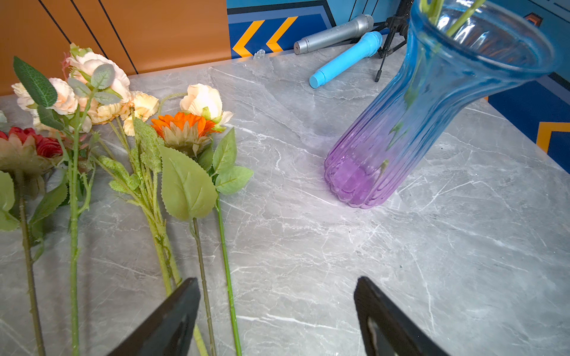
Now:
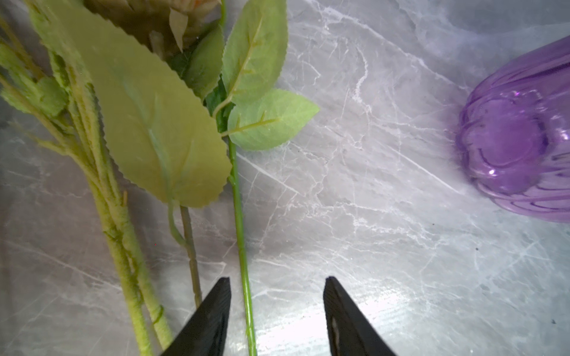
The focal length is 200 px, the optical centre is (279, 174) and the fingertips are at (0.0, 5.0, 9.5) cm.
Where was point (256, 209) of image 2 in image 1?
[231, 225]
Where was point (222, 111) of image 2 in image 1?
[213, 177]
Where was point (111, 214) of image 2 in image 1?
[158, 230]
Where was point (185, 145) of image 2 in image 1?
[198, 189]
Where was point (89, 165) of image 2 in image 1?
[148, 208]
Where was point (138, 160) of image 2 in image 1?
[175, 201]
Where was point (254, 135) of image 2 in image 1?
[227, 186]
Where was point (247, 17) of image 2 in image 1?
[222, 143]
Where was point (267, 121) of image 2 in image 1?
[232, 179]
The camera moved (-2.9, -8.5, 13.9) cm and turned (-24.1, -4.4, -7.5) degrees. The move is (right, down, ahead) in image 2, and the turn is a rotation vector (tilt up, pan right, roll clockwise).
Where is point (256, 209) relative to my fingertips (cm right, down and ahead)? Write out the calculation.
Match in image 1: (231, 225)
Lens distortion: small
Without the rotation = (231, 225) rotated by (24.1, 4.4, 7.5) degrees = (247, 134)
Shift in y = 134 - 209 = -75 px
Pixels from centre = 134 - 174 = -40 px
Depth = (focal length * move down - pixels from centre * move ahead) / shift = (200 * (-8.5) - (-40) * 13.9) / (-75) = (-1700 - (-556)) / (-75) = -1144 / (-75) = 15.3 cm
Right of the camera ≈ -1.7 cm
Down from the camera ≈ 2.5 cm
Offset = (right, down, depth) - fingertips = (-1.7, 2.5, 15.3) - (0.0, 5.0, 9.5) = (-1.7, -2.5, 5.8) cm
Would closing now pinch that exact spot? no
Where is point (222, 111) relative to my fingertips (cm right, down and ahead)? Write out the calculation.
Match in image 1: (213, 177)
Lens distortion: small, but non-square pixels can throw off triangulation
Depth by eye ≈ 11.9 cm
Right of the camera = (x - centre x) * depth / focal length = (222 - 279) * 11.9 / 200 = -3.4 cm
Down from the camera = (y - centre y) * depth / focal length = (111 - 174) * 11.9 / 200 = -3.7 cm
Offset = (right, down, depth) - fingertips = (-3.4, -3.7, 11.9) - (0.0, 5.0, 9.5) = (-3.4, -8.7, 2.4) cm
Would closing now pinch that exact spot? no
